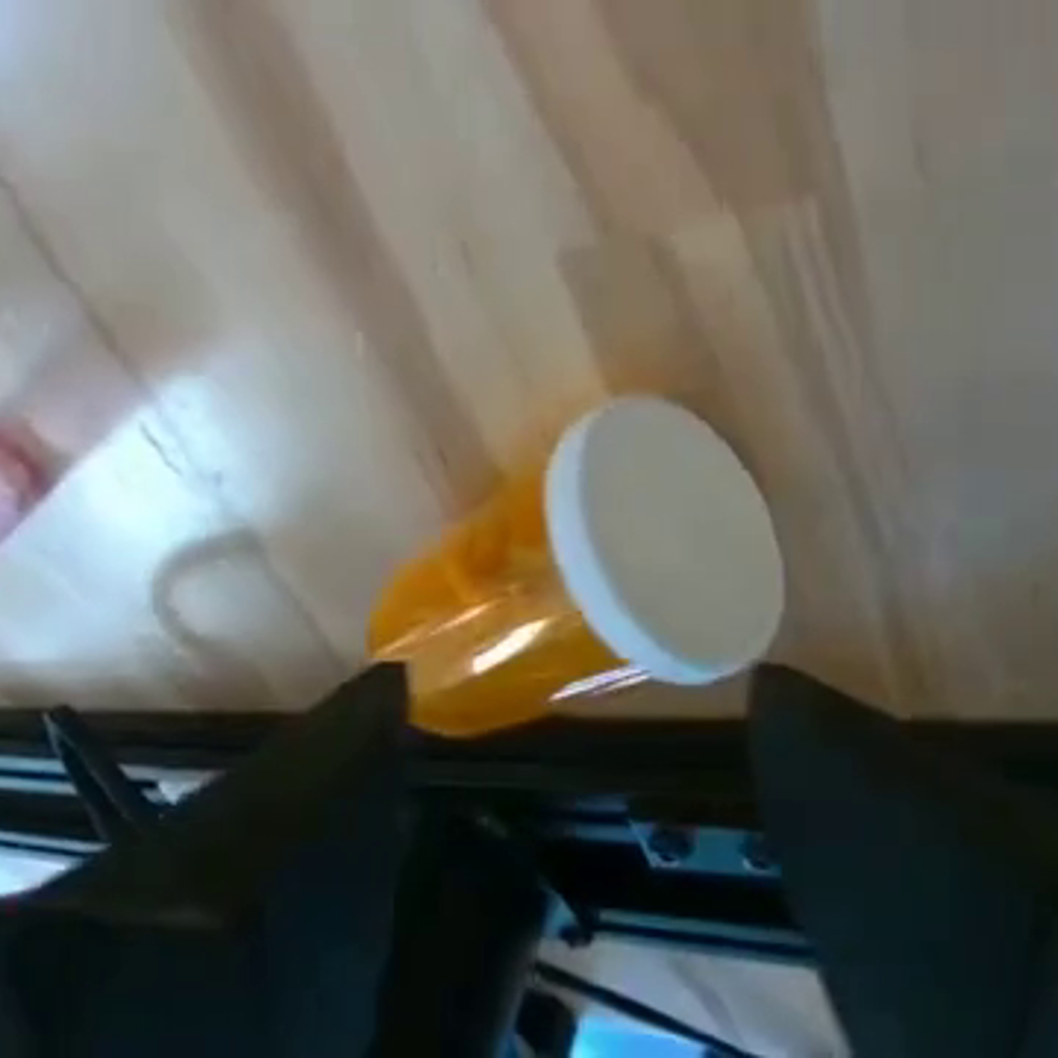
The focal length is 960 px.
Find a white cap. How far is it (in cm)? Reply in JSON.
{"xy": [659, 527], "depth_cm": 14.9}
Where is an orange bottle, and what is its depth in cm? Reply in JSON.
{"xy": [595, 589], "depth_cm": 13.8}
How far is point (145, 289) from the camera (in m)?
0.183
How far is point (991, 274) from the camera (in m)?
0.133
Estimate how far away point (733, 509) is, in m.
0.161
